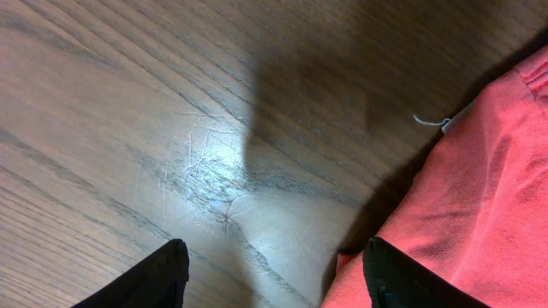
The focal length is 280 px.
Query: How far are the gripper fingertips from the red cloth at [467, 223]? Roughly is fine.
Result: approximately 4 inches
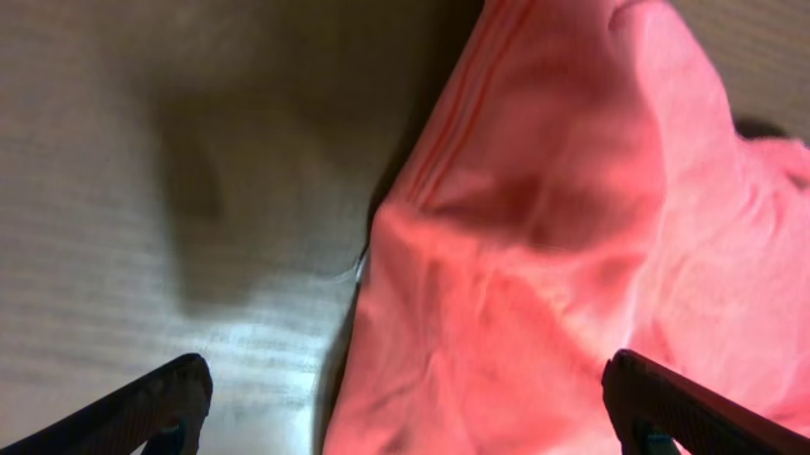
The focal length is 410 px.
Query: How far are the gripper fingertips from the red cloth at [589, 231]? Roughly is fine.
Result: approximately 3 inches
